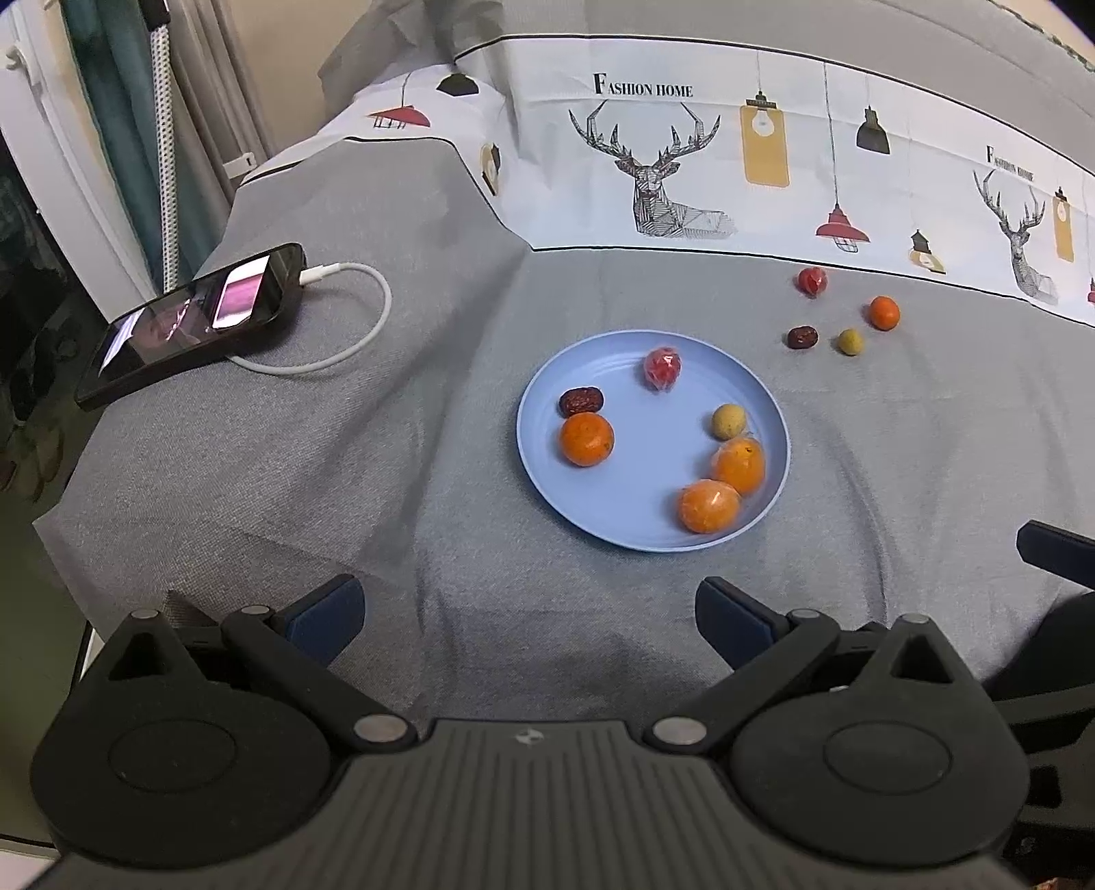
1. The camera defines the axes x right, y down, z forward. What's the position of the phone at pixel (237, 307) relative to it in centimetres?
-15.6, -7.9, 22.8
